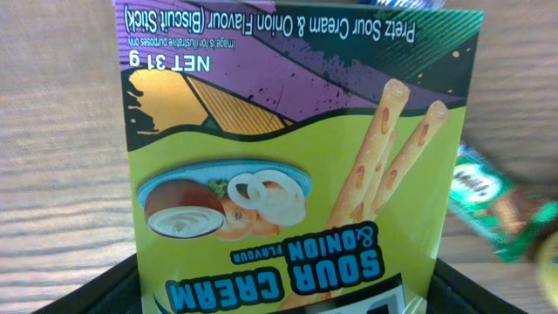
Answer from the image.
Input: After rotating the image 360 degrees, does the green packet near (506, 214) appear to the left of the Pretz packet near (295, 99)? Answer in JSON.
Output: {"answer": "no"}
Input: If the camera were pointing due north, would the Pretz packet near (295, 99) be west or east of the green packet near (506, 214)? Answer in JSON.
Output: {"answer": "west"}
